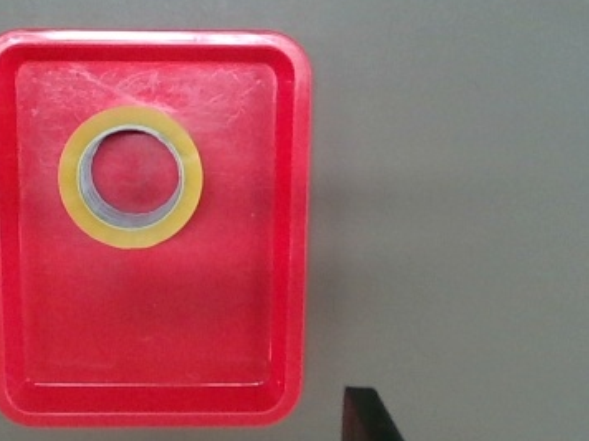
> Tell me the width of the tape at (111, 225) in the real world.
0.111 metres.
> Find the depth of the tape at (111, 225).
0.498 metres.
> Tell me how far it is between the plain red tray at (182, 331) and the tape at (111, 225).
0.131 metres.
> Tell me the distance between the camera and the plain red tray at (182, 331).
0.565 metres.
